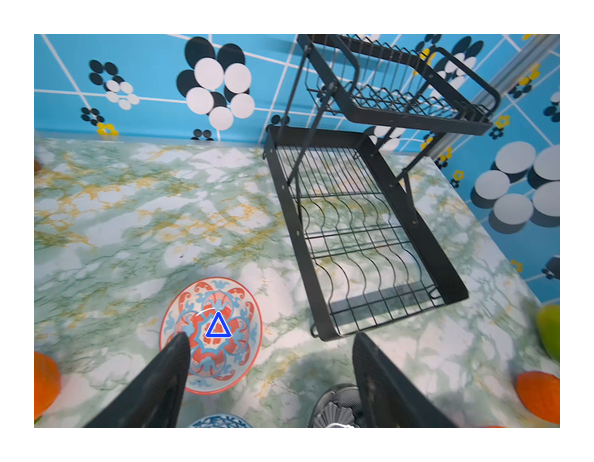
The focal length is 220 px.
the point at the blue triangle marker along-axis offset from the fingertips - 159 mm
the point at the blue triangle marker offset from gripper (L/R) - left 69 mm
